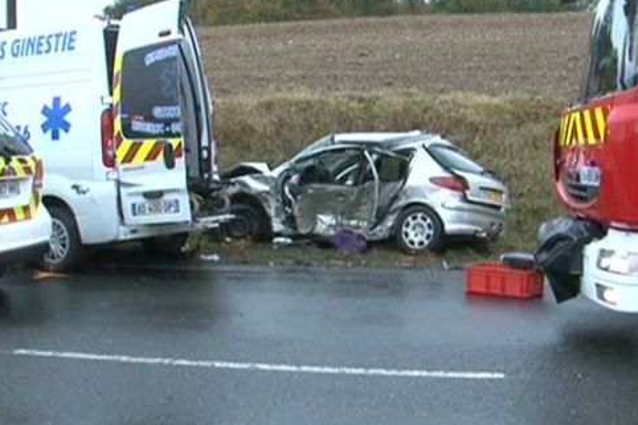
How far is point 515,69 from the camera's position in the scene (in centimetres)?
2470

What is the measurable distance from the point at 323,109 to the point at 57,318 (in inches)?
449

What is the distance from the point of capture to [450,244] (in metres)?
12.5

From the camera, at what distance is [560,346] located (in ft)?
23.1

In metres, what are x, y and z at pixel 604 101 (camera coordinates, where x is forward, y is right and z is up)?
(6.63, 1.89, 0.74)

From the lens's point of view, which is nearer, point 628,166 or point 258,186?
point 628,166

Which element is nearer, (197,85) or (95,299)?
(95,299)

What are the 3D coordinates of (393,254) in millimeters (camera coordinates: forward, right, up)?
(12128, 899, -509)

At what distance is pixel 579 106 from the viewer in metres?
7.37

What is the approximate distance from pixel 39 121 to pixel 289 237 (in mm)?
3686

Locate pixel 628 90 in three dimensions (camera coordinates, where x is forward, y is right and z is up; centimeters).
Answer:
(628, 194, 76)

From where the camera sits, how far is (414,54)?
28012 mm

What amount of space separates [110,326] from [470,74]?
1769cm

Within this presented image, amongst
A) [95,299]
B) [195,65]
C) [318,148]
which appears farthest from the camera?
[318,148]

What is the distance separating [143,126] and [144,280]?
1.56 metres

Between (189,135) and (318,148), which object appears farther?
(318,148)

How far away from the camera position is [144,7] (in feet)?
33.7

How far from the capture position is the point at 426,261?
461 inches

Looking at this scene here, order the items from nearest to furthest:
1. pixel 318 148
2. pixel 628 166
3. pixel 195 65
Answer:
pixel 628 166 → pixel 195 65 → pixel 318 148

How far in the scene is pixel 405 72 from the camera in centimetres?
2515

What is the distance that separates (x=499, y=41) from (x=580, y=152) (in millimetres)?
23586

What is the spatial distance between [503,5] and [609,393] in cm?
4373

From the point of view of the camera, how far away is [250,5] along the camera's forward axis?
155 ft
